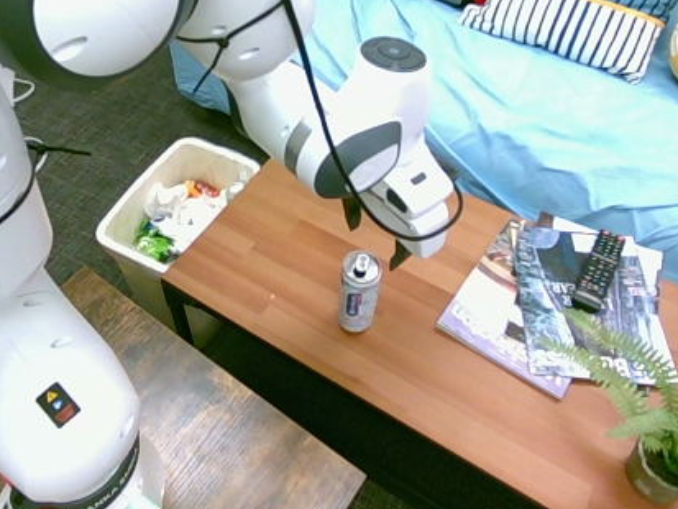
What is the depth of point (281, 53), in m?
0.46
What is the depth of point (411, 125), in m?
0.69
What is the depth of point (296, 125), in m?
0.65
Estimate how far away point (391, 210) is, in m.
0.79
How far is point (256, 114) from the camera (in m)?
0.68
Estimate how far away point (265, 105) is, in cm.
67.9
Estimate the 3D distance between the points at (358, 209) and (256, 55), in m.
0.49
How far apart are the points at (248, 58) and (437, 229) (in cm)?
39.2
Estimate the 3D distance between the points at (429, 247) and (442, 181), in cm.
8.4
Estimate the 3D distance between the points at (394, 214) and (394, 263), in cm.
11.1
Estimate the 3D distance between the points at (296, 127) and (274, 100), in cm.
4.1
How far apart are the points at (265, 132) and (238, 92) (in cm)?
5.0
